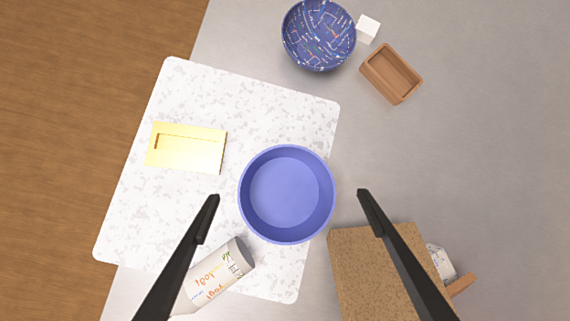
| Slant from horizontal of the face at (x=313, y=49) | 0° |
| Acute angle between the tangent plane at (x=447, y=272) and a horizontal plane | 0° |
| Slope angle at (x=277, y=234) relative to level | 83° |
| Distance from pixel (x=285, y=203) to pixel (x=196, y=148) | 192 millimetres |
